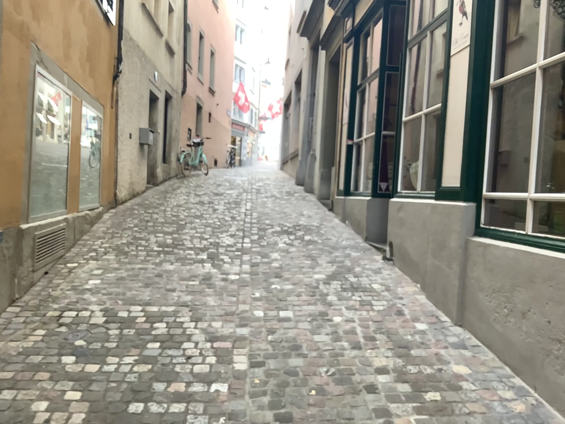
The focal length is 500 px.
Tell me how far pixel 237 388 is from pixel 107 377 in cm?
69

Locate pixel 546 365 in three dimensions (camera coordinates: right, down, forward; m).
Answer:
(1.32, 0.77, 2.50)

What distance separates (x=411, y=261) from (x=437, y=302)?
748 millimetres

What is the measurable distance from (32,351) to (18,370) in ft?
0.75

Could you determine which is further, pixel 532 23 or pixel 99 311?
pixel 99 311

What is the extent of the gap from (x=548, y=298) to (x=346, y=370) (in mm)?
1111

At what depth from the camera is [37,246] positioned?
4.16 m

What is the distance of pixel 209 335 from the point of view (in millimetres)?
3202

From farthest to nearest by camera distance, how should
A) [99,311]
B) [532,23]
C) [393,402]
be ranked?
1. [99,311]
2. [532,23]
3. [393,402]

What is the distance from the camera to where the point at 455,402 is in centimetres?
245

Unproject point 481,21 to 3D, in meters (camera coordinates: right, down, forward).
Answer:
(1.34, -1.29, 3.38)

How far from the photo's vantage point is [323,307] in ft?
12.3

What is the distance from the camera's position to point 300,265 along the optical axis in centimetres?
491

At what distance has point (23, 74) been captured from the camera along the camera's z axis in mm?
3571

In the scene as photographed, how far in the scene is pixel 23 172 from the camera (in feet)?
12.1

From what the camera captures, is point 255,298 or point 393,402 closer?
point 393,402

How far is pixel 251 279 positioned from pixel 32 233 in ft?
5.95

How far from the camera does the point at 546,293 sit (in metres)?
2.53

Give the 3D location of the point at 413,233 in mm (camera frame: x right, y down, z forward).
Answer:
(1176, 187, 4477)

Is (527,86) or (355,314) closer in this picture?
(527,86)

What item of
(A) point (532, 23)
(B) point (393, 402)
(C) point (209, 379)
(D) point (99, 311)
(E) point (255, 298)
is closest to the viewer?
(B) point (393, 402)

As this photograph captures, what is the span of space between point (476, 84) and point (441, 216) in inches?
38.9

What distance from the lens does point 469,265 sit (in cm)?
334
